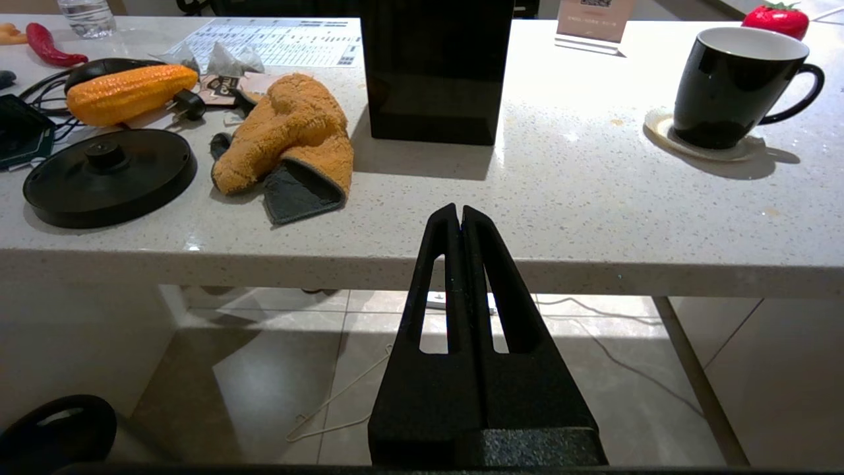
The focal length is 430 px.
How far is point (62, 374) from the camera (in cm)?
103.3
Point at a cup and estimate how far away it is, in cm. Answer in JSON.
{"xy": [746, 60], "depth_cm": 39.4}
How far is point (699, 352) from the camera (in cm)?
135.6
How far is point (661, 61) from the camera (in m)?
0.662
